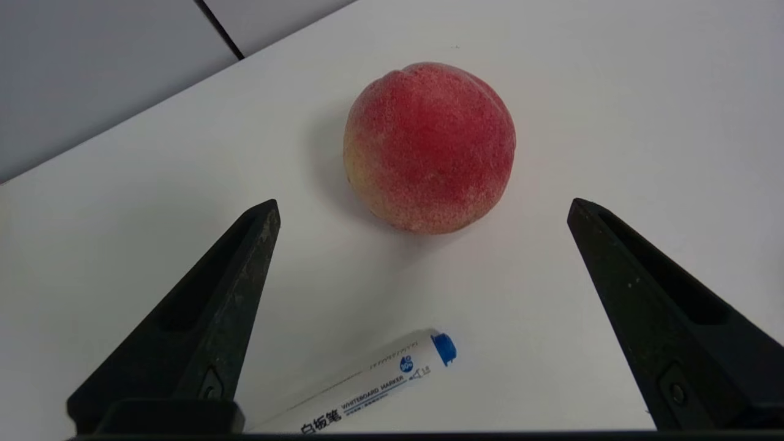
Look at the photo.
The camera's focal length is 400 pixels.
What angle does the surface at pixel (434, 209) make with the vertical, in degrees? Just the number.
32
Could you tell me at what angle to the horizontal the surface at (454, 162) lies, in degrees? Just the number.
36
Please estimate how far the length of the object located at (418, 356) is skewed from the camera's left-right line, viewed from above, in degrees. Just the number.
30
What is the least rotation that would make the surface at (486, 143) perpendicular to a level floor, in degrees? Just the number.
48
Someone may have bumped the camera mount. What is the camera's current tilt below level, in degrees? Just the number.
79
